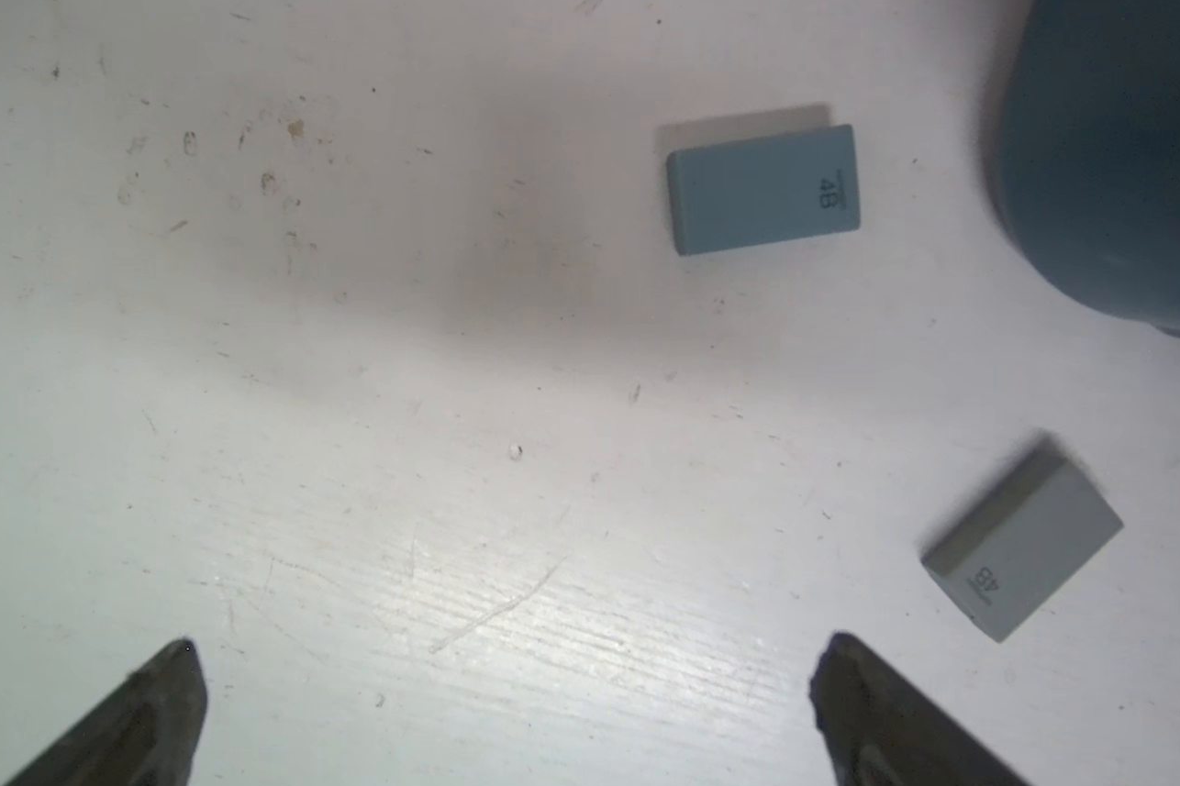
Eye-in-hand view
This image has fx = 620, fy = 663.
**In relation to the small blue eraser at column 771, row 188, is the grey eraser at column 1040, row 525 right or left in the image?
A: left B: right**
B: right

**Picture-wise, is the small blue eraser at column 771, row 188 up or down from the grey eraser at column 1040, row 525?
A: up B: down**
A: up

